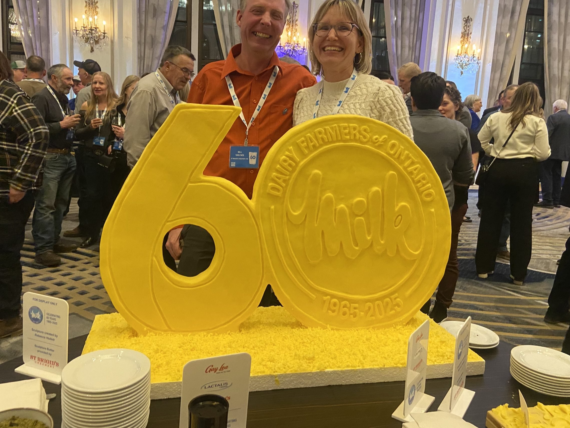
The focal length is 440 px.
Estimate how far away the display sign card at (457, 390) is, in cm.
111.7
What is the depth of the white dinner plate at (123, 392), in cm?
88.3
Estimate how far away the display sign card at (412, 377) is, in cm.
107.6
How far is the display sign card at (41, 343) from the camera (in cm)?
113.0
